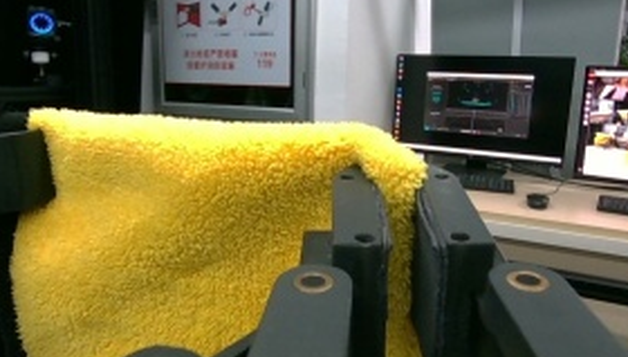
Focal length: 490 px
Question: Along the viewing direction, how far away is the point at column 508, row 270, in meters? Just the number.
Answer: 0.072

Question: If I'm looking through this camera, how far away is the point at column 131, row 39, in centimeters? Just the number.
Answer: 149.7

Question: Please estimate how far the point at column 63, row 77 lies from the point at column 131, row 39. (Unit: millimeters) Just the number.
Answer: 231

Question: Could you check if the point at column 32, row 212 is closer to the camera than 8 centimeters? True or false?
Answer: false

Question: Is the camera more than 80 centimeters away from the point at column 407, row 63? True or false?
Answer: true

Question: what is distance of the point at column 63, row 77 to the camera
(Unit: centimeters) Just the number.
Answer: 150.3

